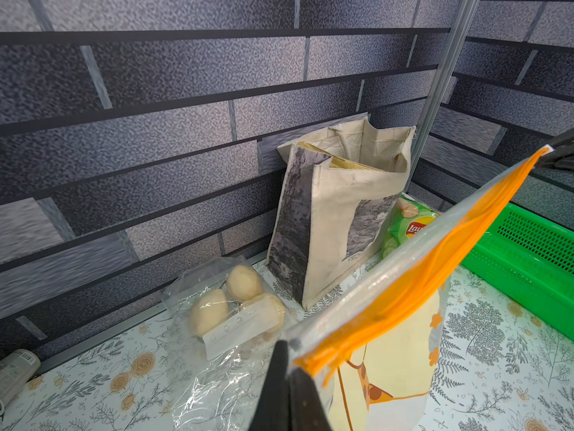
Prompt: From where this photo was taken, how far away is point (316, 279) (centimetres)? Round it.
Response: Maybe 52 centimetres.

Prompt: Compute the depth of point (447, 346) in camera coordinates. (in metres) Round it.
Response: It's roughly 0.50 metres from the lens.

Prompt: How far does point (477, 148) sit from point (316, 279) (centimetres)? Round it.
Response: About 65 centimetres.

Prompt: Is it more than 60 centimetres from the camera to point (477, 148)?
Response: yes

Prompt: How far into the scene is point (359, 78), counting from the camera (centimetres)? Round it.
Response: About 59 centimetres.

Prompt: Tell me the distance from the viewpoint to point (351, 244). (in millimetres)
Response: Around 510 millimetres.

